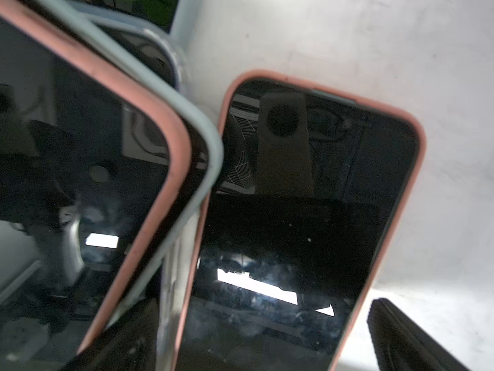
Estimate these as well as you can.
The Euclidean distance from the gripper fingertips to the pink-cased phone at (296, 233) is 3.5 centimeters.
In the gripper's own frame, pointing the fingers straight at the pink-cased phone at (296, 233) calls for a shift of 1.6 centimeters right and 2.5 centimeters up.
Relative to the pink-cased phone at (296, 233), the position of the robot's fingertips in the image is lower.
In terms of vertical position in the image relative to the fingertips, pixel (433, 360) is further down.
